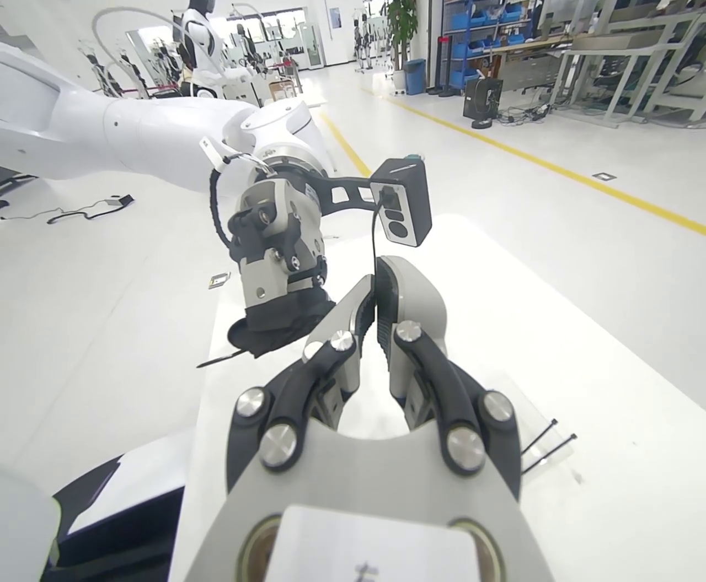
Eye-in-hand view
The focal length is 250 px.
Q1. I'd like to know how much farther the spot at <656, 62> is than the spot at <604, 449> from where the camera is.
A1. Around 6.9 ft.

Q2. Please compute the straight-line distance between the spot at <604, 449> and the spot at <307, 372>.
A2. Around 1.2 ft.

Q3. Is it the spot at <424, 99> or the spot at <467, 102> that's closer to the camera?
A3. The spot at <467, 102>.

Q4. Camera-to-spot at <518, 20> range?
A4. Around 12.0 ft.

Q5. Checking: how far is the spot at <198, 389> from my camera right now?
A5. Around 3.6 ft.

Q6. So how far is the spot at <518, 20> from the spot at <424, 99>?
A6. Around 5.3 ft.

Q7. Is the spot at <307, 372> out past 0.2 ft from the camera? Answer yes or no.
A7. Yes.

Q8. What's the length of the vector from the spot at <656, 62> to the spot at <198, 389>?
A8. Around 15.0 ft.

